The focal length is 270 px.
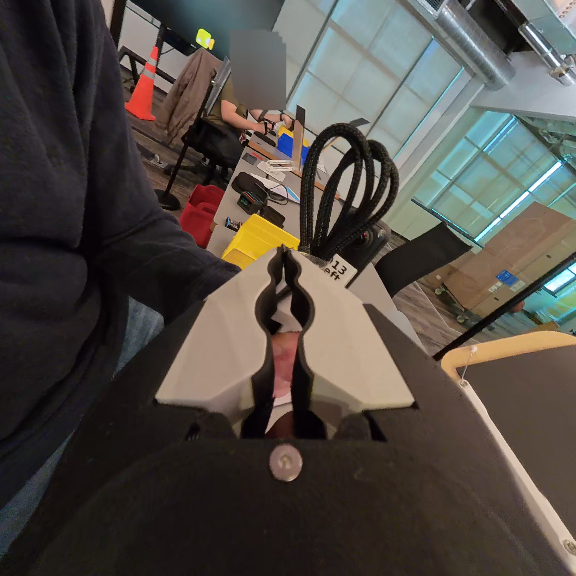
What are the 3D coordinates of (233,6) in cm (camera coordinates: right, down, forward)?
(-57.6, -294.6, 267.6)

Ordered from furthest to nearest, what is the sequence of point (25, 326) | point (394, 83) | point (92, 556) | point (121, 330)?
point (394, 83) > point (121, 330) > point (25, 326) > point (92, 556)

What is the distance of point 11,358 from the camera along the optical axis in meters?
0.210

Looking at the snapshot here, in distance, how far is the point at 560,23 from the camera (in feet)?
7.922

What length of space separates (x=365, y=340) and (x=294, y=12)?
5.512 m

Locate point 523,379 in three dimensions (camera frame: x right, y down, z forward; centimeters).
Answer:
(37.5, 14.3, 44.2)

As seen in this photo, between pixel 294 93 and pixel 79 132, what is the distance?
207.24 inches

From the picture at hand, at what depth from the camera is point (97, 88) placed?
0.748 feet

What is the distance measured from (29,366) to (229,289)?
9.81 inches

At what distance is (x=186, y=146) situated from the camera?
1.821m

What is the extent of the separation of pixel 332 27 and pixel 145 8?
8.929ft

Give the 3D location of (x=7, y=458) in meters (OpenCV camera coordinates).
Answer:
(-0.261, 0.157, 0.253)

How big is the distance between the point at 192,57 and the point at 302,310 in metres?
2.557

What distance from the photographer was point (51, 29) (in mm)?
164

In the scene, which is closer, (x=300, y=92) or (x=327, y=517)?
(x=327, y=517)

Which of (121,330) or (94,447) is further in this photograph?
(121,330)

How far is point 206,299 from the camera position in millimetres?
95

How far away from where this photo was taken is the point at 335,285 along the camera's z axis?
10.5 centimetres

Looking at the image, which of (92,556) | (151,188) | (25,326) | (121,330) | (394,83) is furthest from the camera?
(394,83)

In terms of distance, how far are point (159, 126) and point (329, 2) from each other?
367.5cm

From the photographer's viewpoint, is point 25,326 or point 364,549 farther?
point 25,326

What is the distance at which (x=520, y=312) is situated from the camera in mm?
4863

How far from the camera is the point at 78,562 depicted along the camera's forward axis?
0.131 feet
